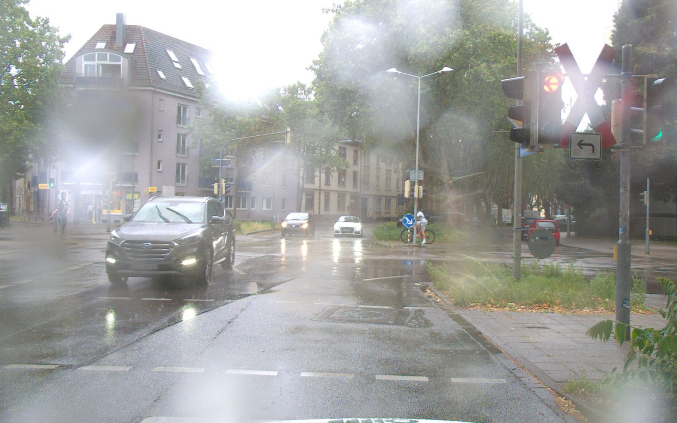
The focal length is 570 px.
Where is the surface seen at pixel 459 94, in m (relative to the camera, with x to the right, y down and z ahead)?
(6.73, -6.31, 33.31)

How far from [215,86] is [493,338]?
50945 mm

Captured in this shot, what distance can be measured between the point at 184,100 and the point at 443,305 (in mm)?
50560

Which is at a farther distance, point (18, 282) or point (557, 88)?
point (18, 282)

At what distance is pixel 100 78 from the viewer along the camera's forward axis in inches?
2032

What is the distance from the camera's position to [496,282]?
35.0 ft

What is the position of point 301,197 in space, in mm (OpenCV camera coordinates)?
(-5003, -1173, 67377)

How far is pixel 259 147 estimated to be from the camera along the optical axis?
58.9m

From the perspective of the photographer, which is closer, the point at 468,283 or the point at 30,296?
the point at 30,296

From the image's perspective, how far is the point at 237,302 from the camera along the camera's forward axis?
29.5ft

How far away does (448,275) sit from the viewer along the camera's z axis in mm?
10991

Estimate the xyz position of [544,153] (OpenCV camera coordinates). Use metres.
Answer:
(2.55, -0.66, 7.22)

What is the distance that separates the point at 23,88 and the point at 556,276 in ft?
114

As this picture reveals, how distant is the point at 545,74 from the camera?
704 centimetres

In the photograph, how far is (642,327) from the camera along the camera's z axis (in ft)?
25.4

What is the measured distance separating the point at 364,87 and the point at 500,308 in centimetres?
2657

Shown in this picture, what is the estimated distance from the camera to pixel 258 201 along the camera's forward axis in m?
66.2

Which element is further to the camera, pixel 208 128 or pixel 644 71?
pixel 208 128

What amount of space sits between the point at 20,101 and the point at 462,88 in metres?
29.3

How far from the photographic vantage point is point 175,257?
10.6m

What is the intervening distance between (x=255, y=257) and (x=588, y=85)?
1148cm

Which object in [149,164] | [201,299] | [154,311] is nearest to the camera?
[201,299]

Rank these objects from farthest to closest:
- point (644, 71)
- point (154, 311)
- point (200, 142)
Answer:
1. point (200, 142)
2. point (154, 311)
3. point (644, 71)
